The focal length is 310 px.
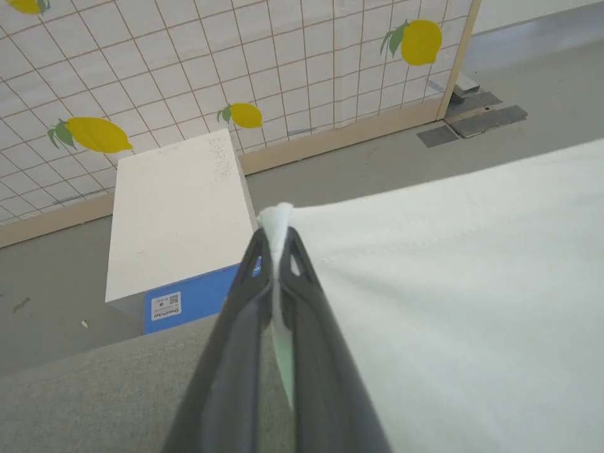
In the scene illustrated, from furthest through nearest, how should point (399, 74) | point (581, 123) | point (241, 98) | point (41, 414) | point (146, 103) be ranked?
1. point (581, 123)
2. point (399, 74)
3. point (241, 98)
4. point (146, 103)
5. point (41, 414)

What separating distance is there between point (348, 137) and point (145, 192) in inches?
17.32

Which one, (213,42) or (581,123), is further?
(581,123)

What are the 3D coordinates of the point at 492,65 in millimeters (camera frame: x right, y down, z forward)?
(499, -423, 843)

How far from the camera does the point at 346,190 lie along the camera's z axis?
663 mm

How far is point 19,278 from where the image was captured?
60.0 centimetres

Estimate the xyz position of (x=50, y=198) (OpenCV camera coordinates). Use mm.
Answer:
(-517, -57, 568)

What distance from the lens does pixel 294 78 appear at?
54.0 centimetres

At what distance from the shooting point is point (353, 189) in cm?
66.3

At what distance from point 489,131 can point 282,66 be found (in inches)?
19.27

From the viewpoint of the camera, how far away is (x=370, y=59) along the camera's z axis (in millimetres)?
557

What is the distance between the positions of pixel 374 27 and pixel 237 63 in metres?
0.234

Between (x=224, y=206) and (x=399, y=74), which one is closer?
(x=224, y=206)

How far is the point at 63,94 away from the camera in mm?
423

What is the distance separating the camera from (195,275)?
411mm

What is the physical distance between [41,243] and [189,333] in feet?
2.311

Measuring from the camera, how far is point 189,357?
170 mm

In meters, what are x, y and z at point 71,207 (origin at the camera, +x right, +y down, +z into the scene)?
(-0.497, -0.040, 0.606)

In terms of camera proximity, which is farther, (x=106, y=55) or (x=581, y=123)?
(x=581, y=123)

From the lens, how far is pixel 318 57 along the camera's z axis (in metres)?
0.522

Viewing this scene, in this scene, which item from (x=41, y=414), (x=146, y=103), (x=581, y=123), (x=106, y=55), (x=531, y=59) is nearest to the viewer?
(x=41, y=414)

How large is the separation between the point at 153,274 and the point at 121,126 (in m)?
0.277

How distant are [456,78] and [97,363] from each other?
29.91 inches
